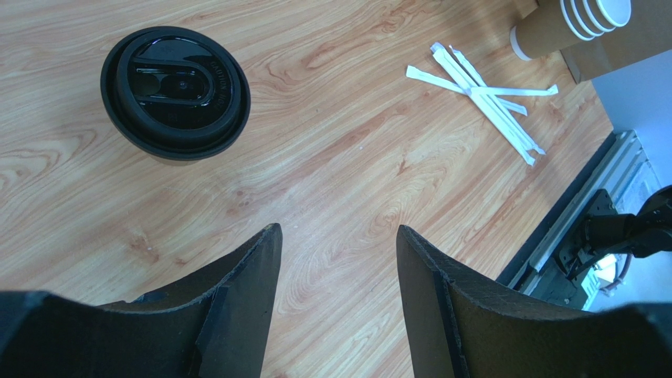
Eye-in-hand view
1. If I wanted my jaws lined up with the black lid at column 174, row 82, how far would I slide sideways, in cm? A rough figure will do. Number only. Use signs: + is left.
+10
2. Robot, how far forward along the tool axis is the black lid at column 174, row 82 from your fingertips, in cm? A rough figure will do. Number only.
11
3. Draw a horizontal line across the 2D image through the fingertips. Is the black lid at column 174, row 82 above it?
yes
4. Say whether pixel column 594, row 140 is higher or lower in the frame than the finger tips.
higher
